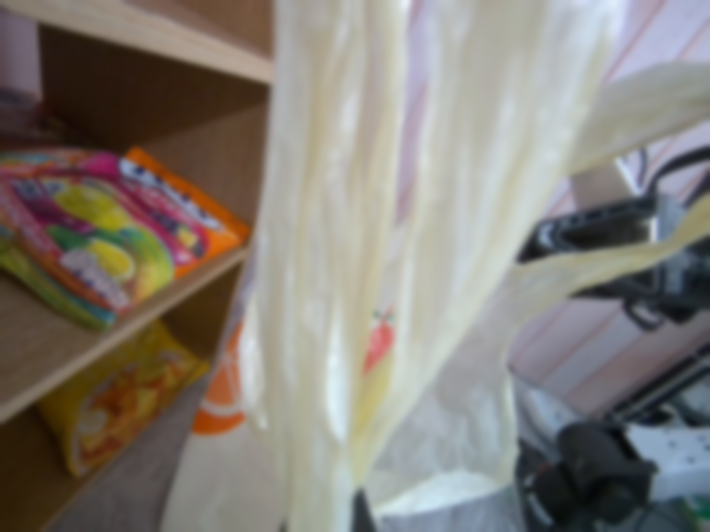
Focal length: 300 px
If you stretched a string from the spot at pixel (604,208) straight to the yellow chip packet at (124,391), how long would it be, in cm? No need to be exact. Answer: 42 cm
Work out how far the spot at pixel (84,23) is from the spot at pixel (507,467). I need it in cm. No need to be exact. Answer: 17 cm
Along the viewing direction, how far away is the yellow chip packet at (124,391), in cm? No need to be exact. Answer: 26 cm
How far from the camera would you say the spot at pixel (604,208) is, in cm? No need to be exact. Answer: 24 cm
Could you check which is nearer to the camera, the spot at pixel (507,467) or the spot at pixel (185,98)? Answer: the spot at pixel (507,467)
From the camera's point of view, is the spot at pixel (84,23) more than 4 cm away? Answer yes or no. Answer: yes
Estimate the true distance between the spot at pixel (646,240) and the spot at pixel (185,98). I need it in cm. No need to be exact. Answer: 37 cm
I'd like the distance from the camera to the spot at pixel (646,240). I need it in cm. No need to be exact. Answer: 23 cm
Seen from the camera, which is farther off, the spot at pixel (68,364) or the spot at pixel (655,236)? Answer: the spot at pixel (655,236)
